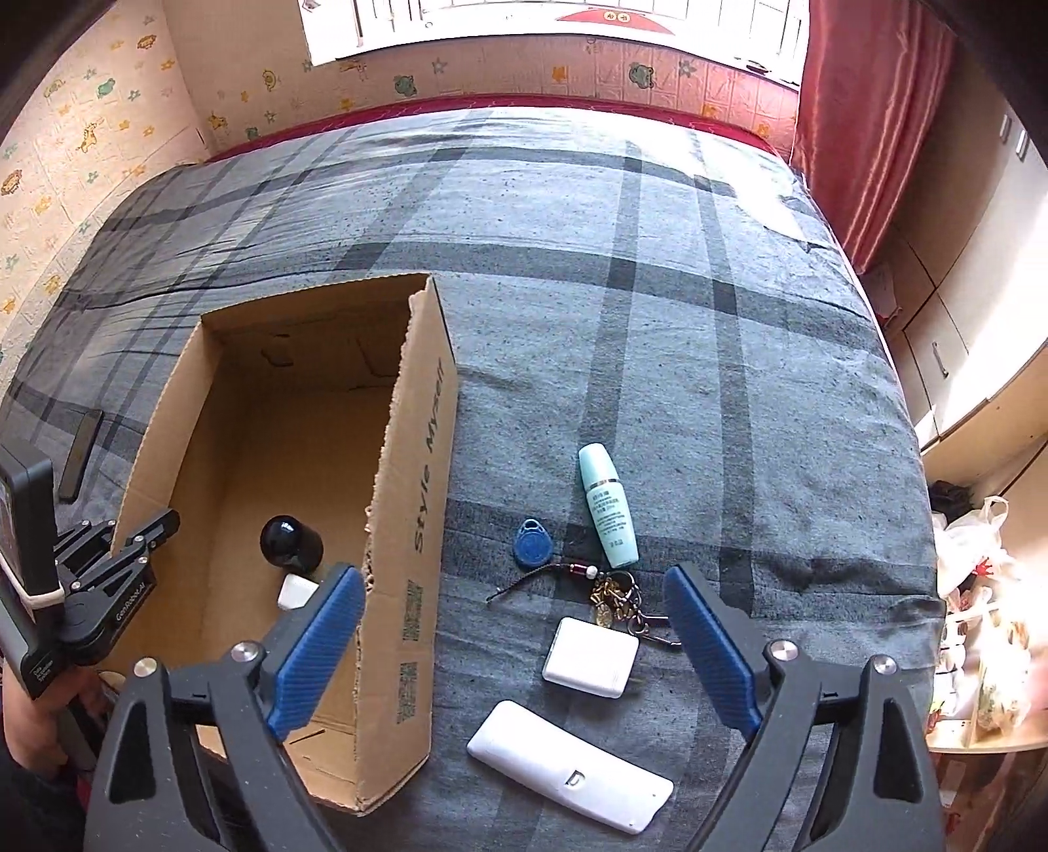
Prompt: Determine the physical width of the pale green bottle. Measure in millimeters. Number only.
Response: 26

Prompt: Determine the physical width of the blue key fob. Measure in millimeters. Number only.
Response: 27

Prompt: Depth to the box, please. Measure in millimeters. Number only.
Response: 230

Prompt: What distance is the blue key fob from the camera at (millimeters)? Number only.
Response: 266

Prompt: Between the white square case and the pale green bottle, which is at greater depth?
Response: pale green bottle

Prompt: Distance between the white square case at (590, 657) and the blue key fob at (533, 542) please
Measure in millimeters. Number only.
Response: 86

